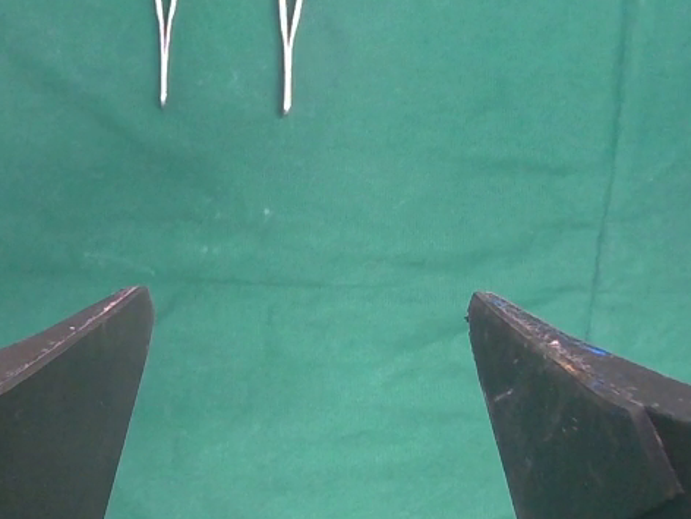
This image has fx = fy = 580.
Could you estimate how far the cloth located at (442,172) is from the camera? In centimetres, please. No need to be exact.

Approximately 28 centimetres

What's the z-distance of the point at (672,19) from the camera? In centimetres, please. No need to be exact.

Approximately 31 centimetres

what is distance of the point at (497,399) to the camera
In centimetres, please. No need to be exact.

Approximately 13 centimetres

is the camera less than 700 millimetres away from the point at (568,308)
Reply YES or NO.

YES

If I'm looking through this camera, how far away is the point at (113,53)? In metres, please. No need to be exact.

Approximately 0.23 metres

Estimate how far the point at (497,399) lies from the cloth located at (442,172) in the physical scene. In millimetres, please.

Approximately 168 millimetres

